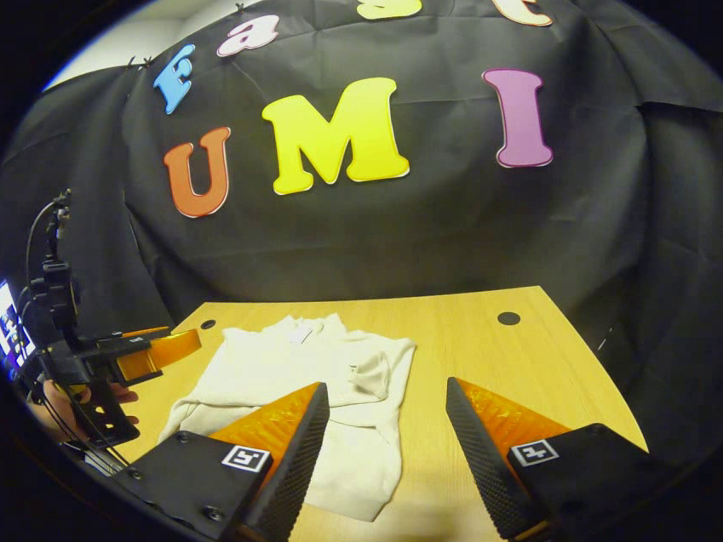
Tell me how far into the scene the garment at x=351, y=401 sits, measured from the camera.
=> Approximately 0.411 metres.
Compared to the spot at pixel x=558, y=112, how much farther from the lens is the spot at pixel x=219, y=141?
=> It's 0.219 metres farther away.
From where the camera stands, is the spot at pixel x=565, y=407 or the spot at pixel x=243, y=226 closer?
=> The spot at pixel x=565, y=407 is closest.
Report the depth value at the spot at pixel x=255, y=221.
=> The camera is 0.760 metres from the spot at pixel x=255, y=221.
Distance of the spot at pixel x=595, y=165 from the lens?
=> That's 0.477 metres.
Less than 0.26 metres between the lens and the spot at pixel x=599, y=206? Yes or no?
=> no
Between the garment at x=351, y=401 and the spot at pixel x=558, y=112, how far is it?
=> Close to 0.884 metres.
